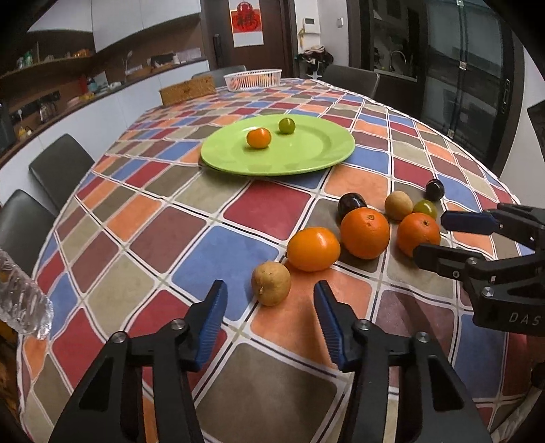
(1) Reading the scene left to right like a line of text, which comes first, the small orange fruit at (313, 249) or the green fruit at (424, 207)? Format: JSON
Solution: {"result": "the small orange fruit"}
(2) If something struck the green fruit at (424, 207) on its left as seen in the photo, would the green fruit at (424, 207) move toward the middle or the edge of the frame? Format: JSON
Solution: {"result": "the edge"}
